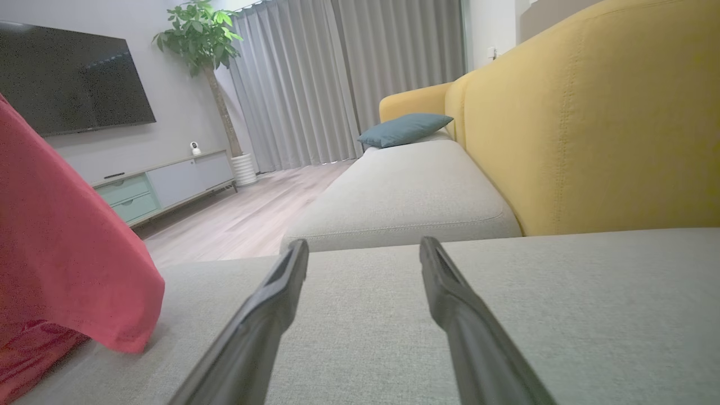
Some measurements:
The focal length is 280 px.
> How far is it from the point at <406, 232> over to the point at <574, 314> in m? Number only.
0.371
> Guess how far the point at <462, 257> is from the lens. Measure in m. Number only.
0.357
> how far away is the point at <482, 59> from the camera in this shot
Measure in m. Number only.
2.248
> Estimate how far from the lens the point at <50, 238> is. Measure in m. Number only.
0.264
> Next: the point at <406, 232> or the point at <332, 333>, which is closer to the camera?
point at <332, 333>
> Which object, the point at <187, 302> or the point at <574, 314>, has more distance to the camera?
point at <187, 302>
> what's the real distance the point at <187, 302> to the point at <462, 257>
Measure in m. Number only.
0.381
> How far is the point at <482, 59> to the point at <332, 333> in m? Number only.
2.678
